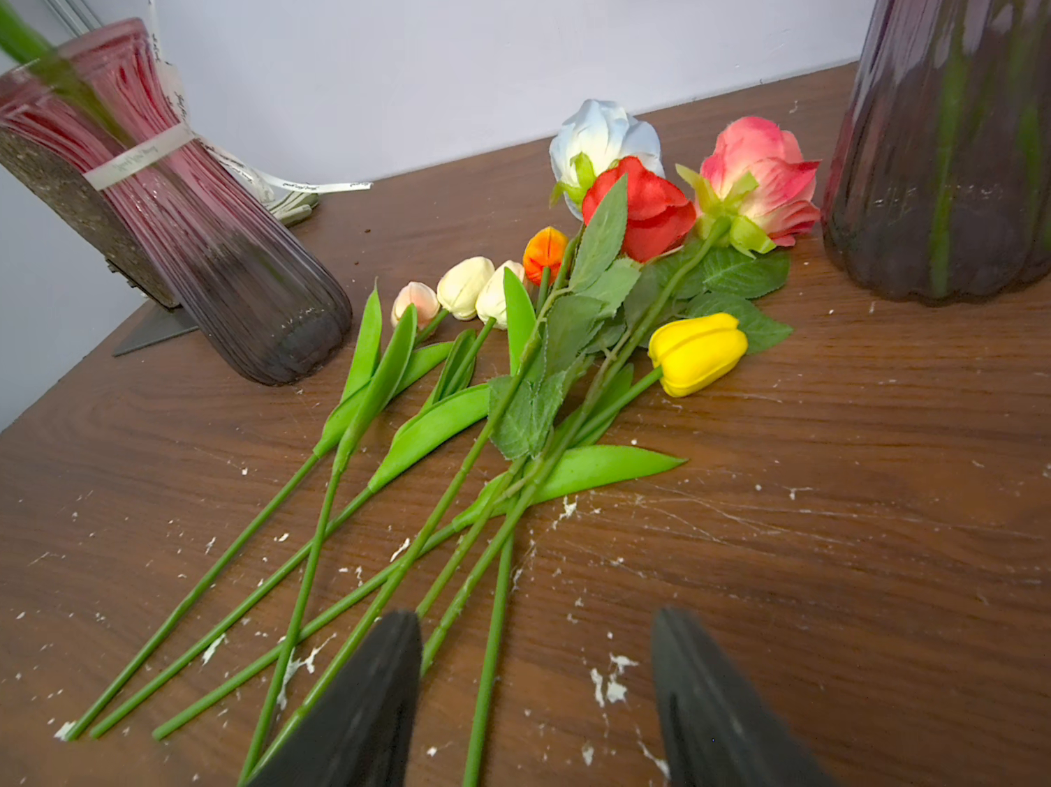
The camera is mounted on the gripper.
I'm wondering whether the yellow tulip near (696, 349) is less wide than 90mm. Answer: Yes
